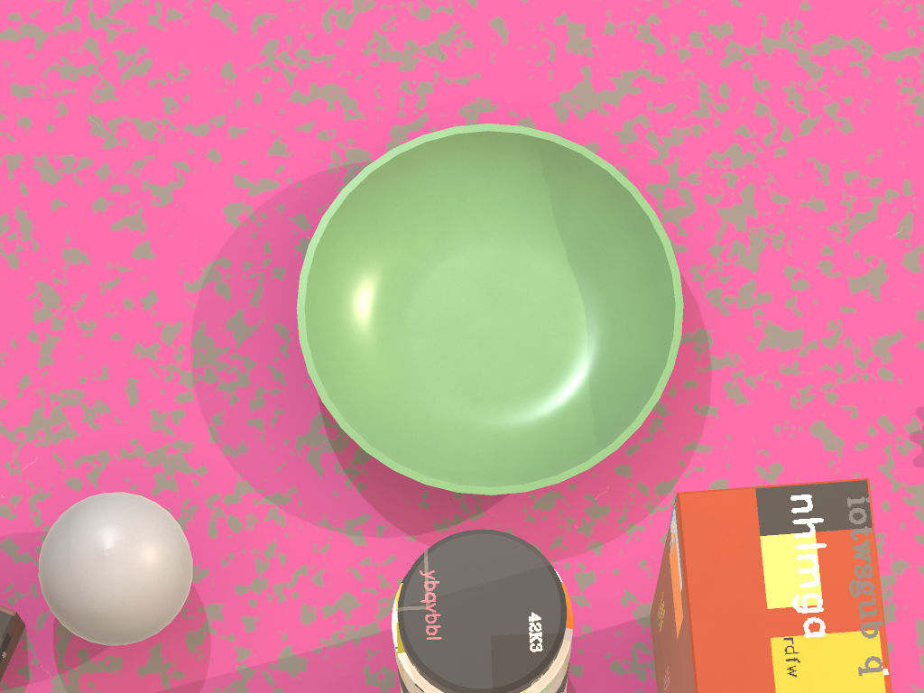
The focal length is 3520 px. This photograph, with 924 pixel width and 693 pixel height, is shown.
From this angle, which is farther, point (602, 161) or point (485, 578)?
point (602, 161)

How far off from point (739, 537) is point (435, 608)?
0.113 meters

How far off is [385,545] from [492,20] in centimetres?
21.5

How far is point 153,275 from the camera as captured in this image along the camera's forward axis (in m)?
1.360

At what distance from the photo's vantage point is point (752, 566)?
1120 millimetres

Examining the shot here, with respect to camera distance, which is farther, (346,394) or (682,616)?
(346,394)

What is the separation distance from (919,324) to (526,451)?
0.160m

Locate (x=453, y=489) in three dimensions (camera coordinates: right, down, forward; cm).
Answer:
(-0.3, 5.3, 130.6)

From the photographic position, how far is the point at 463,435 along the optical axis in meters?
1.335

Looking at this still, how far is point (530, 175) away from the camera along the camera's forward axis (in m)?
1.354

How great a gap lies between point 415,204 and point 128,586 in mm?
193

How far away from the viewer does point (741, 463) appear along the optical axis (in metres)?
1.338

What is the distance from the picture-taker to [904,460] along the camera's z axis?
1.338m

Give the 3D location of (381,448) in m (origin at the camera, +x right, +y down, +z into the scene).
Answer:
(-0.030, 0.038, 1.315)

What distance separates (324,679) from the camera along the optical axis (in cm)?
131.8

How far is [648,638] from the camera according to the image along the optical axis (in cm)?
132.1
